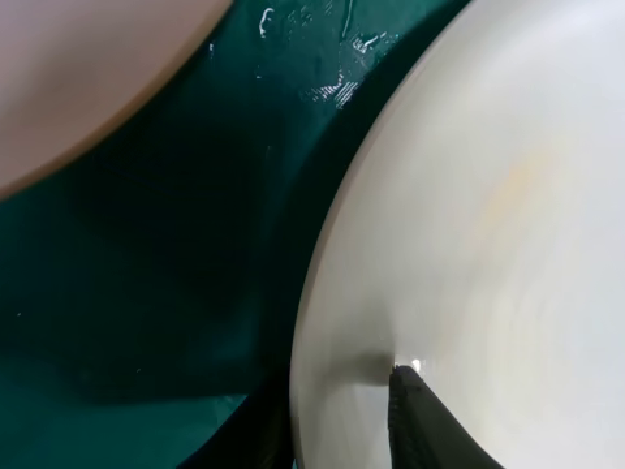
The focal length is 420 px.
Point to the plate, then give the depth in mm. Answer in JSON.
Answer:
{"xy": [552, 235], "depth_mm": 104}

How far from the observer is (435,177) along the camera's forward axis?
0.094 metres

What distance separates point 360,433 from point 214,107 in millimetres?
84

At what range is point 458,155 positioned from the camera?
3.68 inches

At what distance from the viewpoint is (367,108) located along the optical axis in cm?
9.1

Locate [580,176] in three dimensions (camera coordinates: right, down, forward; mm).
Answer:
(67, -14, 100)

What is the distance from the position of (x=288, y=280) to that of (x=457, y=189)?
0.145 feet

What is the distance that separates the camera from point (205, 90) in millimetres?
84

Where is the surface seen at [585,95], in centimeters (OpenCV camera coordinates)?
(6.4, -3.3, 9.4)

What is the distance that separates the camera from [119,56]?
7.7cm

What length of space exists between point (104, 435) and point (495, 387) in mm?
98

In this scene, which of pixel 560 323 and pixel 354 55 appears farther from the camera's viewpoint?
pixel 560 323

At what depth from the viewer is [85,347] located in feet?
0.311

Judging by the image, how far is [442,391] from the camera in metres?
0.108

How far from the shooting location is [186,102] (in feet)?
0.278

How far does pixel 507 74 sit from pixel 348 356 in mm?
74
